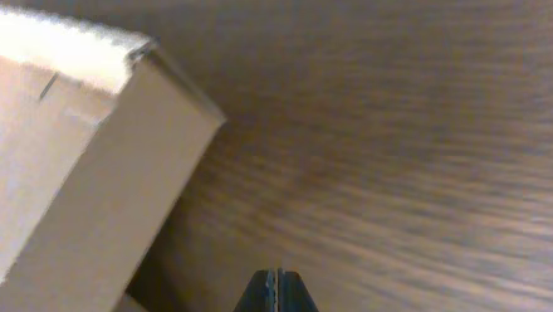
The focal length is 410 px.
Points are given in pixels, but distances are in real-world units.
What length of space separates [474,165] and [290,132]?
0.223ft

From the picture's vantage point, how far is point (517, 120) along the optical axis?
0.115 metres

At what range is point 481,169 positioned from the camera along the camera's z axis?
0.121 metres

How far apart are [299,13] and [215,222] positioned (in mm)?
100

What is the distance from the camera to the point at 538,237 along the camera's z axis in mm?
113

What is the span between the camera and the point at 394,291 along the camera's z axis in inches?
5.52

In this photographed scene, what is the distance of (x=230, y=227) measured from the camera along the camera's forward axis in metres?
0.185

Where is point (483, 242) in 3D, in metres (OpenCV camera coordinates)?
(0.062, 0.026, 0.122)

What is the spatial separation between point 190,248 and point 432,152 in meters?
0.126

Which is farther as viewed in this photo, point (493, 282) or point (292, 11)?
point (292, 11)

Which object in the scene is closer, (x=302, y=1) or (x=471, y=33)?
(x=471, y=33)

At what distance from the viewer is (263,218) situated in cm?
17.3

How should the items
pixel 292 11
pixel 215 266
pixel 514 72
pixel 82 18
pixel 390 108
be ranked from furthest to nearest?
pixel 82 18
pixel 215 266
pixel 292 11
pixel 390 108
pixel 514 72

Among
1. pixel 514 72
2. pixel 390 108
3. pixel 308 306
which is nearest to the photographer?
pixel 308 306

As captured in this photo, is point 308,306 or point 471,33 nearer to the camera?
point 308,306

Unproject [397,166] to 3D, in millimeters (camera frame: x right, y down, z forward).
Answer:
(41, 3, 136)

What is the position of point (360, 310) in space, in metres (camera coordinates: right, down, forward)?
(0.030, 0.055, 0.148)

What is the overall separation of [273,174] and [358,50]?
0.196 feet

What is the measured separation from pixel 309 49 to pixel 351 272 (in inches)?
3.31

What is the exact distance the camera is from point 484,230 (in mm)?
122

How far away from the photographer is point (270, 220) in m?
0.171

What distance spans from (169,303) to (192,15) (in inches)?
5.75

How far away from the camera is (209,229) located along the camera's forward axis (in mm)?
194
